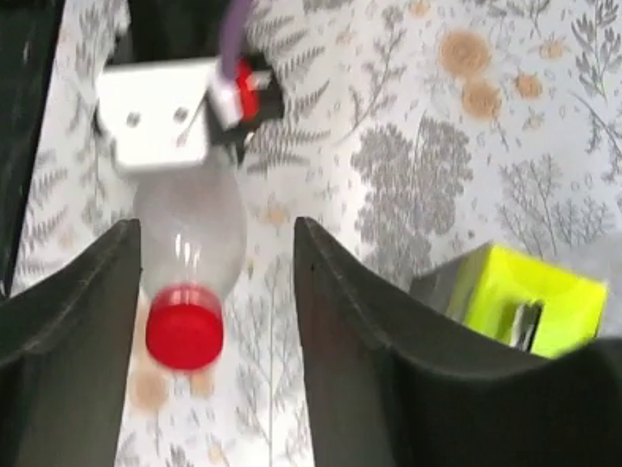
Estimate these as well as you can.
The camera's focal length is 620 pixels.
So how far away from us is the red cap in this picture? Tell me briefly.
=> About 0.240m from the camera.
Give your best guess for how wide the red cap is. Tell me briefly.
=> Approximately 0.029m.
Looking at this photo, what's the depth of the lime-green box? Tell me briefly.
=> 0.268m or so.
